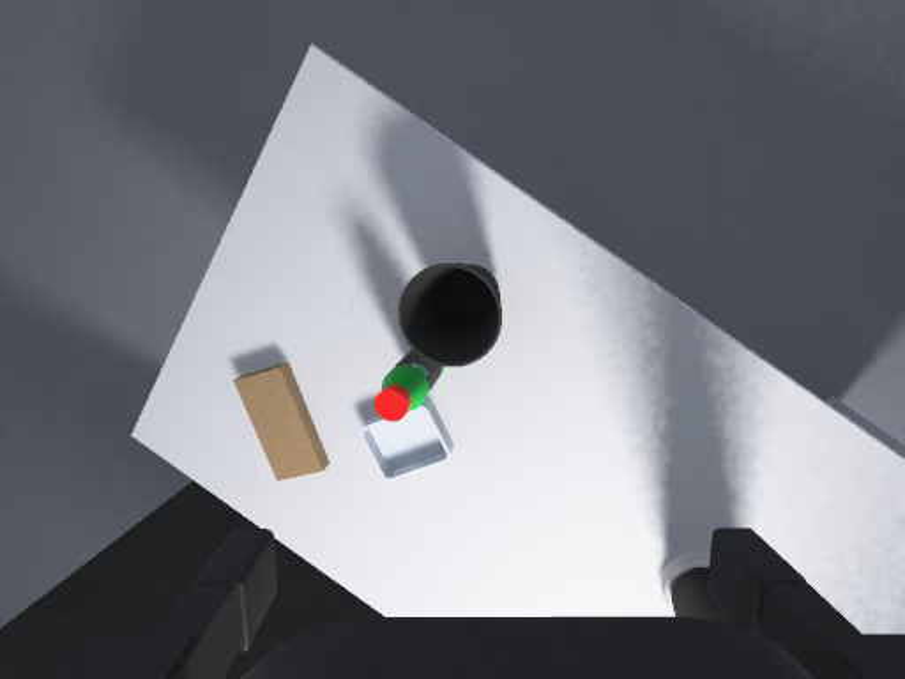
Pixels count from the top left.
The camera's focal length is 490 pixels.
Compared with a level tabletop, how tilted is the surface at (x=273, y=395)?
0°
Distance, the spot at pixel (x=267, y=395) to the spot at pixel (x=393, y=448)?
6.2 inches
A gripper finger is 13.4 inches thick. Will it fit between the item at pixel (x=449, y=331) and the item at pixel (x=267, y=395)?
No
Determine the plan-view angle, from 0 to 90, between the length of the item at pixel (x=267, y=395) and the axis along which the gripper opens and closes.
71°
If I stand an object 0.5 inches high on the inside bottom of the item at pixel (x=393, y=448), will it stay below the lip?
Yes
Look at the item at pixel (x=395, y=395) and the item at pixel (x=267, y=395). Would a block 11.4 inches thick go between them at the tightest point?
No
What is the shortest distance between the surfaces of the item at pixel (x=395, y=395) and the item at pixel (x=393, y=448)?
0.8 inches
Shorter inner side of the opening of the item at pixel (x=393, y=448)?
2.6 inches
